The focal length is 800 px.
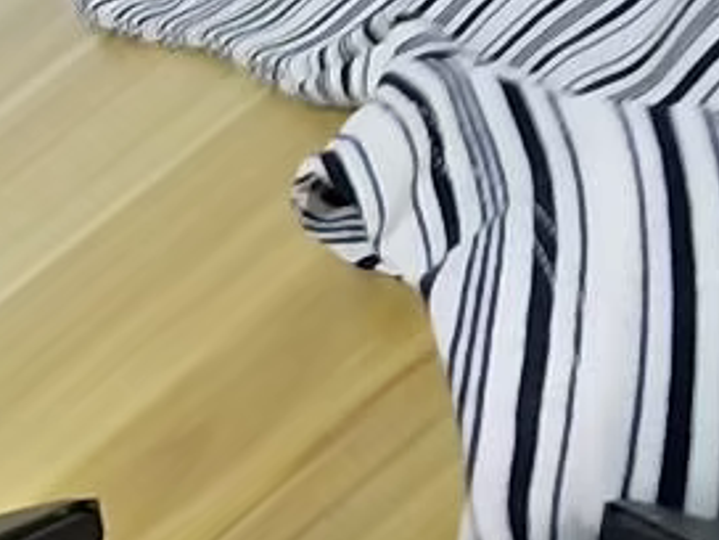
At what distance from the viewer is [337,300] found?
0.161 meters

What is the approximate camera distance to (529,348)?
0.116 m

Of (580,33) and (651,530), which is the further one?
(580,33)

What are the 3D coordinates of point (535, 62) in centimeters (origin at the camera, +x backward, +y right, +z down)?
(-19.5, 4.0, -4.6)

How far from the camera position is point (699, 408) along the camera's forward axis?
108 mm

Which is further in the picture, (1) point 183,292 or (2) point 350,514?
(1) point 183,292

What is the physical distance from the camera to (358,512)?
0.413ft

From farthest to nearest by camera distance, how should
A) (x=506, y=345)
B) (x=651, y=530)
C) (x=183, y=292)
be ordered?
(x=183, y=292)
(x=506, y=345)
(x=651, y=530)

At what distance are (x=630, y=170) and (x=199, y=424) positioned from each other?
0.089m

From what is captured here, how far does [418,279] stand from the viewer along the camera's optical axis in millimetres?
136

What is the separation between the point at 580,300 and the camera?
0.399 ft

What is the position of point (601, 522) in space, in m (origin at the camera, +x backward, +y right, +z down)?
(-0.094, 0.030, 0.031)

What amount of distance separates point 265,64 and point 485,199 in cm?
12.4

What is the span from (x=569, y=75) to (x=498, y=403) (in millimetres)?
101

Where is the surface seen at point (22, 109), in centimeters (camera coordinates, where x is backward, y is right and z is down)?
(-29.7, -12.0, -5.5)

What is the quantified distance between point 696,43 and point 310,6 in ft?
0.408

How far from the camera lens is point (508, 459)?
101 millimetres

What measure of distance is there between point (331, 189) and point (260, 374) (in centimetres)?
3.8

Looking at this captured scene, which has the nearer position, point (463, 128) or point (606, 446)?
point (606, 446)

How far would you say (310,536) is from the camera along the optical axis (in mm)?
127

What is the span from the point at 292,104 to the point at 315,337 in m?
0.089

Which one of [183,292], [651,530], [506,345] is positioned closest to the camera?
[651,530]

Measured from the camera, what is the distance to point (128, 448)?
0.156 metres
